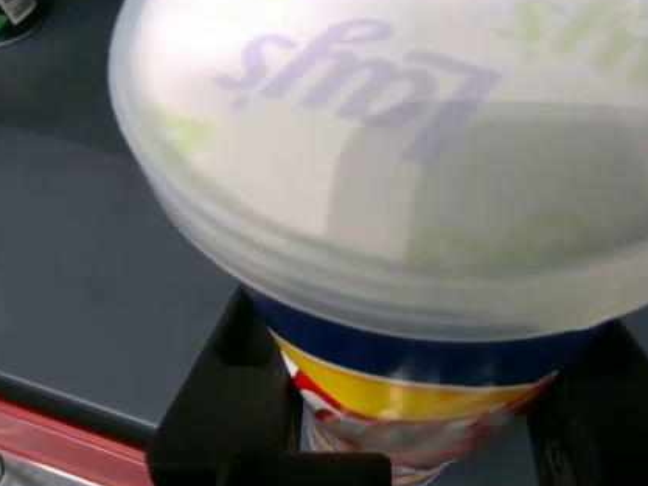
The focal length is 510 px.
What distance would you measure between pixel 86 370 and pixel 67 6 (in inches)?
11.08

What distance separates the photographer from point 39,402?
23.9 centimetres

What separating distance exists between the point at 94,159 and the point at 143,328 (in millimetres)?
117

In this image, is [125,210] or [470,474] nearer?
[470,474]

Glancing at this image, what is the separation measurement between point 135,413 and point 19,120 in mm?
208

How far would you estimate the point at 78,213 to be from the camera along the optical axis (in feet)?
0.943

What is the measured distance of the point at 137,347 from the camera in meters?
0.245

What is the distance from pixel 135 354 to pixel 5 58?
0.807 ft

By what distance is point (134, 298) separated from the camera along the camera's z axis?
0.259 meters

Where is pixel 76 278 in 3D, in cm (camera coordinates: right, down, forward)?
(-12.3, 1.8, 26.6)

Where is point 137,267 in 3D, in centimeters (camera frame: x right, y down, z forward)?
(-9.4, 1.3, 26.7)

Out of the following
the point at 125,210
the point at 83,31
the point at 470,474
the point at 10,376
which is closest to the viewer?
the point at 470,474

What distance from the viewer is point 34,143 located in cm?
31.6

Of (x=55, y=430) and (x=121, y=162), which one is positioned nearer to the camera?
(x=55, y=430)

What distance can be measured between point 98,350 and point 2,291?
0.209 ft

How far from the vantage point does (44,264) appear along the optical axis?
0.272m

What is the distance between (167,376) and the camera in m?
0.236

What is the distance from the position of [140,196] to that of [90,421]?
0.120m

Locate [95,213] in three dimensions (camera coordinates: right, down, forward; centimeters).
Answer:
(-12.3, -1.6, 28.7)

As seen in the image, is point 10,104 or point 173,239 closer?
point 173,239

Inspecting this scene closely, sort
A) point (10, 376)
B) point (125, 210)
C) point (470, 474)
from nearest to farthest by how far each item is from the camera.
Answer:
point (470, 474)
point (10, 376)
point (125, 210)

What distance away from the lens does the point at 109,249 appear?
0.899ft

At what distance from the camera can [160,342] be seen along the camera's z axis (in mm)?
245
